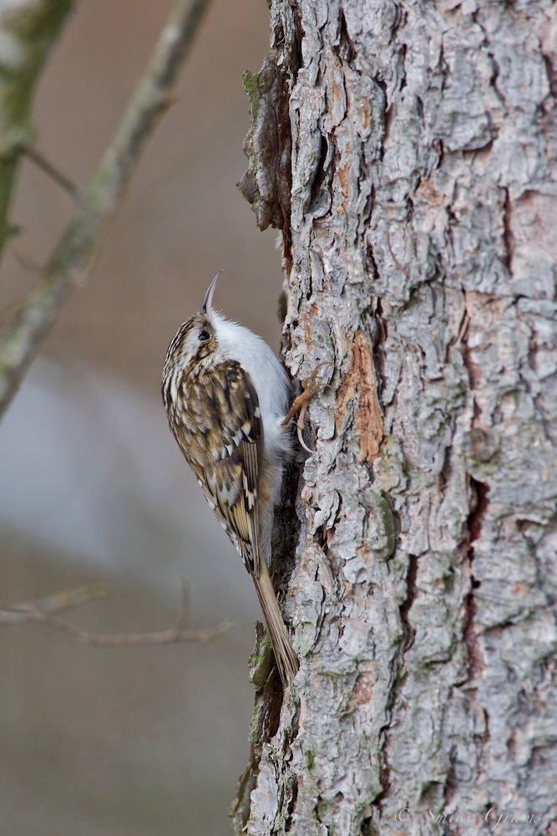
The camera depth at the brown and white bird at (235,440) is 39.7 centimetres.
Seen from the camera, the spot at pixel (515,358) lies at a depth of 26.9 centimetres.
Between the spot at pixel (301,206) and the spot at pixel (512,635), the one closer to the camera is the spot at pixel (512,635).
From the look of it, the spot at pixel (540,100) is 26.1 centimetres from the camera.
The 3D distance between the brown and white bird at (235,440) and the spot at pixel (540,100) comes to 17.1 centimetres.
